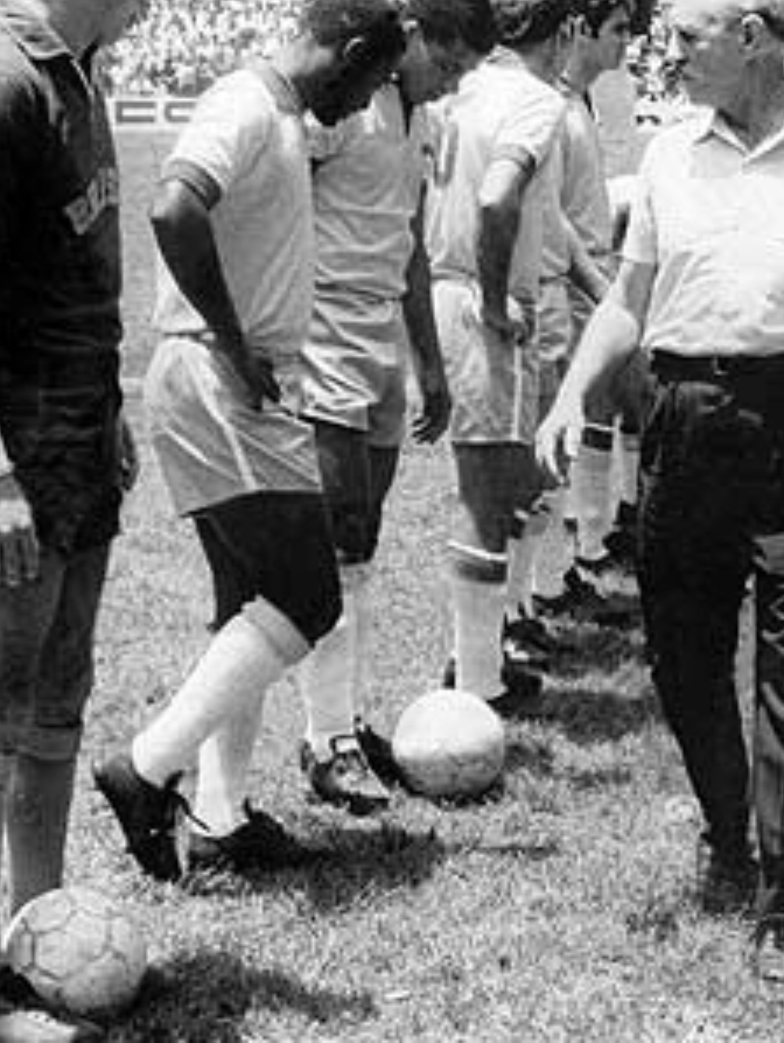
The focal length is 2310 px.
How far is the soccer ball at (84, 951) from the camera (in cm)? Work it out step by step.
Edge pixels: (4, 950), (148, 950)
Physical size ≈ 31.1 cm
Size in the image = 148 - 4 = 144 px
Depth = focal length * physical size / size in the image = 2310 * 31.1 / 144 = 498.9 cm
